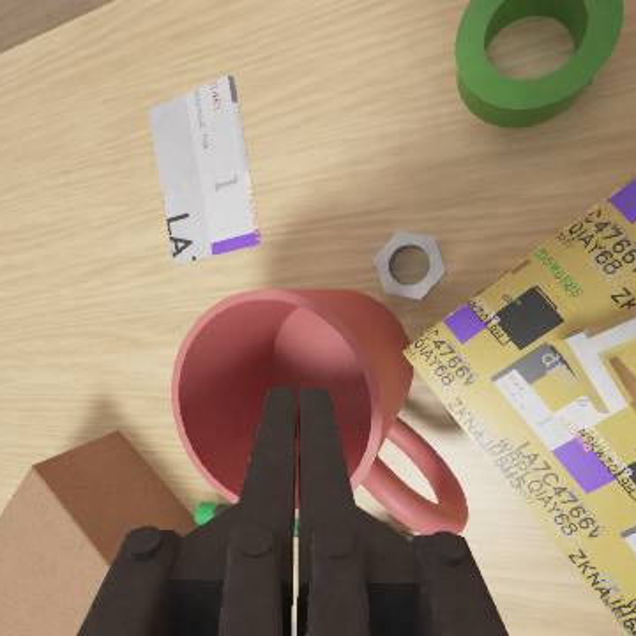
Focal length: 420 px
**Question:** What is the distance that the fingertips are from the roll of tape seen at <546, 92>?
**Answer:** approximately 14.2 centimeters

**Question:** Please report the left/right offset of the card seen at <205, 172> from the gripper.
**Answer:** 4.9 centimeters to the left

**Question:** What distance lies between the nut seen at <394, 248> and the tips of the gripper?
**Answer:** approximately 9.6 centimeters

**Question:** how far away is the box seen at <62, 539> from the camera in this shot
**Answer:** approximately 19.5 centimeters

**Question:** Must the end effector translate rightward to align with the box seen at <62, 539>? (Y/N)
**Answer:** N

